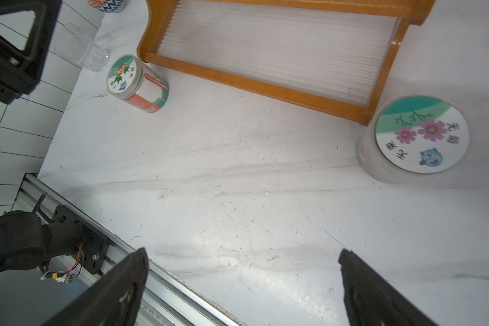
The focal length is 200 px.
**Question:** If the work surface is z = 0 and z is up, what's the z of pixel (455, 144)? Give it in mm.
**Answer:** It's 87 mm up.

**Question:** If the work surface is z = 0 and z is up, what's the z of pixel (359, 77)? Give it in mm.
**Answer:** Its height is 0 mm.

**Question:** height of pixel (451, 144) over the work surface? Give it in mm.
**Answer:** It's 86 mm up.

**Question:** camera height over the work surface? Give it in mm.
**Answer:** It's 327 mm up.

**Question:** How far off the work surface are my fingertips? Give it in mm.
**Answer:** I'd estimate 229 mm.

